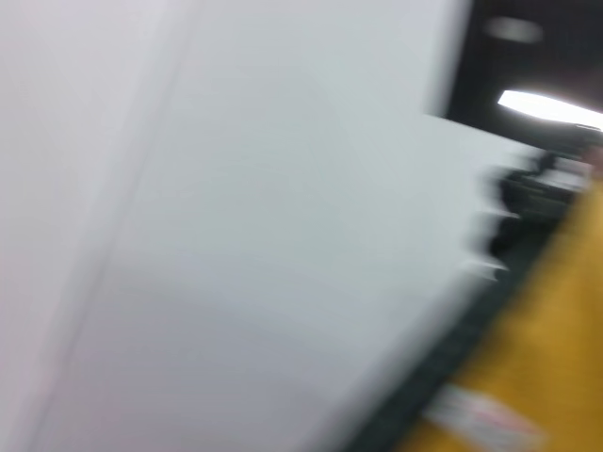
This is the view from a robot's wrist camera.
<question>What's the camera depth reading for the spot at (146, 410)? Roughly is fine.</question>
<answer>Roughly 71 centimetres.</answer>
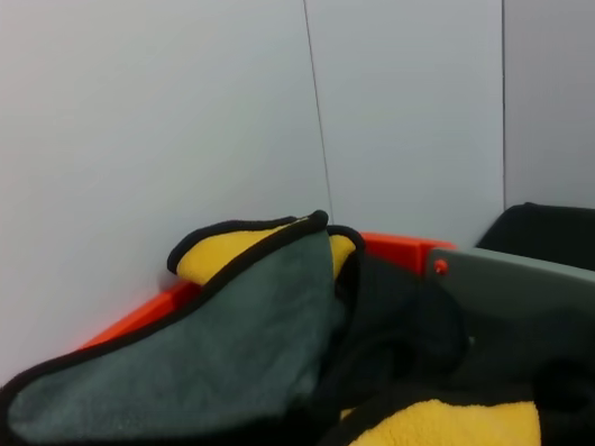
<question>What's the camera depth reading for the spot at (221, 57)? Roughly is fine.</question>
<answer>Roughly 43 centimetres.</answer>
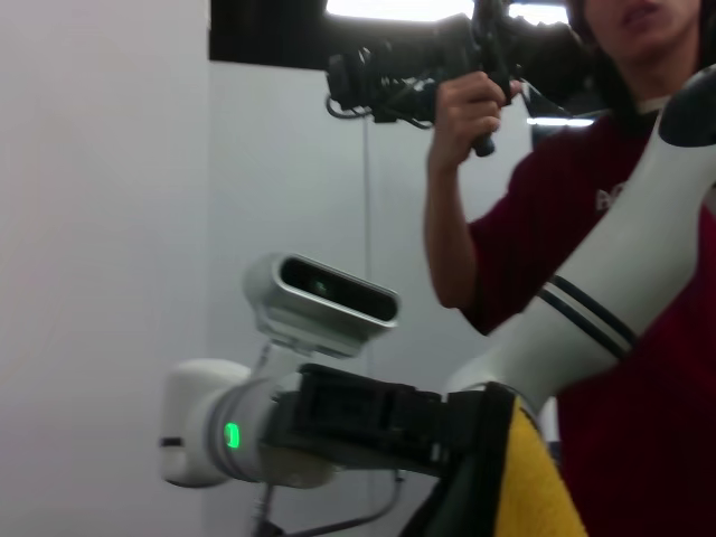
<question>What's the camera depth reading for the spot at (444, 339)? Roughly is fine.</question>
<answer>Roughly 130 centimetres.</answer>
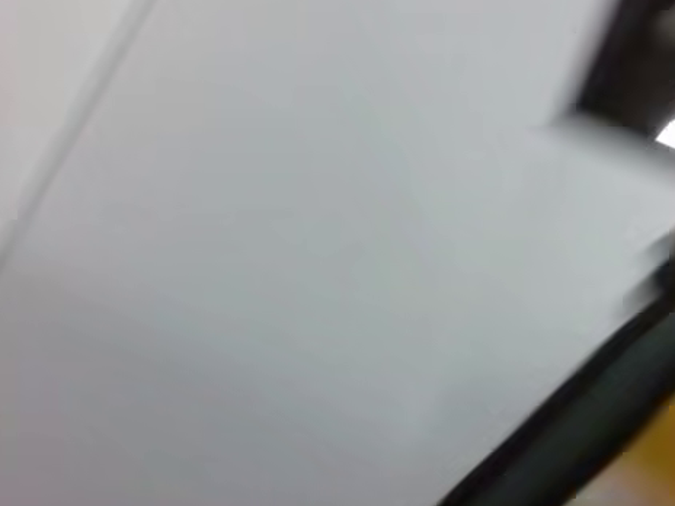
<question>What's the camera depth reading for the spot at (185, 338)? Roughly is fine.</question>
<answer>Roughly 73 centimetres.</answer>
